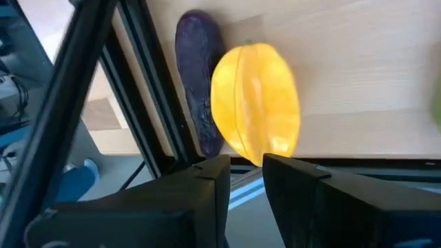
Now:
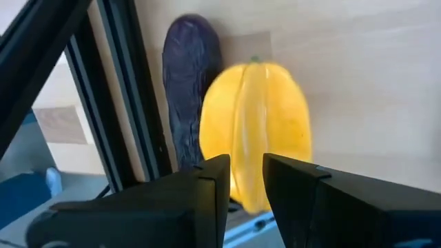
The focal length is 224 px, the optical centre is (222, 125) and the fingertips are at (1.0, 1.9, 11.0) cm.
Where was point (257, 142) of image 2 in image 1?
[255, 110]
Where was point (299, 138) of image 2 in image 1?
[289, 103]
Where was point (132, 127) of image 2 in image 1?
[157, 109]
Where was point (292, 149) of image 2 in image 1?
[284, 113]
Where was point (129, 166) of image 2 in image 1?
[158, 144]
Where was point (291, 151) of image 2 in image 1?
[282, 115]
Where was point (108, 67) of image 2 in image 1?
[131, 61]
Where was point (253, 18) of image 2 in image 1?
[247, 5]
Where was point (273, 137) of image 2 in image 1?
[267, 105]
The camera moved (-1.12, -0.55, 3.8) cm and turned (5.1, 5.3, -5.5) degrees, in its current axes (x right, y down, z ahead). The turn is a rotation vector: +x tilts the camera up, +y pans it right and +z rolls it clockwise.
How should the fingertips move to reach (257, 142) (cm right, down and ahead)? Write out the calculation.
In image 1: (255, 110)
Lens distortion: small
Corrected for the turn = (255, 110) rotated by (-5.1, -5.3, 5.5) degrees = (234, 132)
Disparity in x = 234 - 257 = -23 px
Pixels from centre = 234 - 222 = 12 px
Depth = (focal length * move right - pixels from centre * move ahead) / disparity = (224 * (-1.12) - 12 * 3.8) / (-23) = (-250.88 - 45.6) / (-23) = -296.48 / (-23) = 12.9 cm
Right of the camera = (x - centre x) * depth / focal length = (257 - 222) * 12.9 / 224 = 2.0 cm
Down from the camera = (y - centre y) * depth / focal length = (142 - 125) * 12.9 / 224 = 1.0 cm
Offset = (right, down, depth) - fingertips = (2.0, 1.0, 12.9) - (1.0, 1.9, 11.0) = (1.0, -0.9, 1.9) cm
Between the fingers? no
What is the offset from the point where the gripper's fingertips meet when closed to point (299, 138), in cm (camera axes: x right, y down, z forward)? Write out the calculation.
In image 1: (289, 103)
Lens distortion: small
Corrected for the turn = (289, 103) rotated by (-5.1, -5.3, 5.5) degrees = (268, 129)
Disparity in x = 268 - 299 = -31 px
Pixels from centre = 268 - 222 = 46 px
Depth = (focal length * move right - pixels from centre * move ahead) / disparity = (224 * (-1.12) - 46 * 3.8) / (-31) = (-250.88 - 174.8) / (-31) = -425.68 / (-31) = 13.7 cm
Right of the camera = (x - centre x) * depth / focal length = (299 - 222) * 13.7 / 224 = 4.7 cm
Down from the camera = (y - centre y) * depth / focal length = (138 - 125) * 13.7 / 224 = 0.8 cm
Offset = (right, down, depth) - fingertips = (4.7, 0.8, 13.7) - (1.0, 1.9, 11.0) = (3.7, -1.1, 2.7) cm
Between the fingers? no
